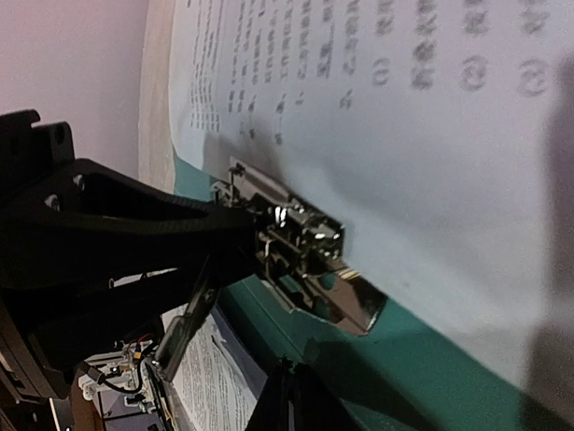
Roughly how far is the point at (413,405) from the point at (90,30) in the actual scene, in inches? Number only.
26.9
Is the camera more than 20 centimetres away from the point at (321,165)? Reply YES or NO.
NO
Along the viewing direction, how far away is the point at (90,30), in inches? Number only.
17.7
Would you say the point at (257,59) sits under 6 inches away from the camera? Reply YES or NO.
YES
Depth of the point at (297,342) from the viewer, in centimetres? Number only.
10.3
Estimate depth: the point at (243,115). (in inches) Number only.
4.6
